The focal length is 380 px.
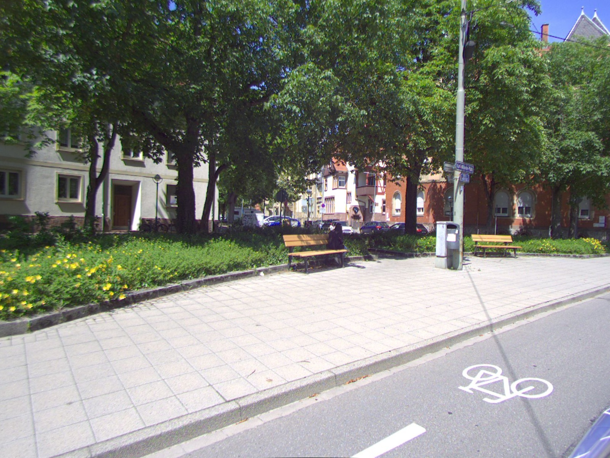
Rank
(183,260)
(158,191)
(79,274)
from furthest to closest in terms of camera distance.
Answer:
(158,191), (183,260), (79,274)

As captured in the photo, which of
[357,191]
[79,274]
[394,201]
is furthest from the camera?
[357,191]

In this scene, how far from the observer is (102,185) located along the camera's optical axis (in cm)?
2471

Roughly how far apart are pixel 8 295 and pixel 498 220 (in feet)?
124

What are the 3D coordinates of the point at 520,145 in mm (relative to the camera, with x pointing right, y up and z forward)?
(9012, 3340, 15599)

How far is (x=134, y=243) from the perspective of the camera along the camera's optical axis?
8313 millimetres

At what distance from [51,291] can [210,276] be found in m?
2.79

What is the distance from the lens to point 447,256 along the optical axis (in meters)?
10.9

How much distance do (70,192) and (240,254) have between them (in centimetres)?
2071

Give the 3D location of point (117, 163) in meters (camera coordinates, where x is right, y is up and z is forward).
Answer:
(-12.49, 4.19, 25.39)

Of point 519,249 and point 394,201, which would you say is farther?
point 394,201

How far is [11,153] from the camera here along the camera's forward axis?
21.1 metres

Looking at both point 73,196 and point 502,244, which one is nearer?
point 502,244

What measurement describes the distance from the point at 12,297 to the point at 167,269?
7.70ft

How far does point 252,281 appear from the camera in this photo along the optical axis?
24.1 feet

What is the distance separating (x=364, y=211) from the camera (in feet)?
190

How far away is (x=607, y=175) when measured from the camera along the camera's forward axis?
18220 mm

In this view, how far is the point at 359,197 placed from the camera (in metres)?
58.0

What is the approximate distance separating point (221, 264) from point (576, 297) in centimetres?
728

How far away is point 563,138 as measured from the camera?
19.0 metres

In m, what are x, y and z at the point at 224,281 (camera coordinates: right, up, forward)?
(-1.52, -0.96, 7.23)

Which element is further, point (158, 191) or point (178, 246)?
point (158, 191)

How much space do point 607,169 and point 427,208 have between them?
19.2m
